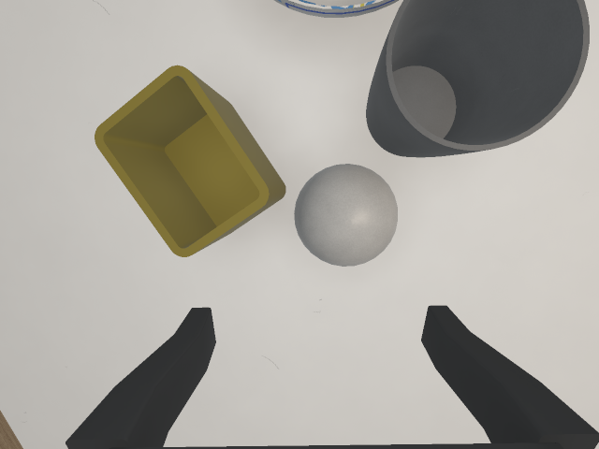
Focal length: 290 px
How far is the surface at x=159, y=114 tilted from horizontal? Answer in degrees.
90°

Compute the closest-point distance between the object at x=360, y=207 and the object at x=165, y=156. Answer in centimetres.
1.3 centimetres

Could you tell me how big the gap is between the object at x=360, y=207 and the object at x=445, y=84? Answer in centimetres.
1.8 centimetres

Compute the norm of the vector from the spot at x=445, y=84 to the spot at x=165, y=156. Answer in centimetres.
20.9 centimetres

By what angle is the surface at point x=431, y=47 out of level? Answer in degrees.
86°

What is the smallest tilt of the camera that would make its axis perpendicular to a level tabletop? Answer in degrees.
10°

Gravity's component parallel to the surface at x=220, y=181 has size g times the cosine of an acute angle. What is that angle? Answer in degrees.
90°

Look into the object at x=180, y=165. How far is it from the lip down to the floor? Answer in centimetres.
6.3 centimetres

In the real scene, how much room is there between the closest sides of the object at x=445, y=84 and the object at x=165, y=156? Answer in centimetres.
6.9 centimetres

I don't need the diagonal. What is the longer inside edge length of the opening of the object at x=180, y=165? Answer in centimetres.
7.8 centimetres

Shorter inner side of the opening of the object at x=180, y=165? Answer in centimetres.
5.8 centimetres

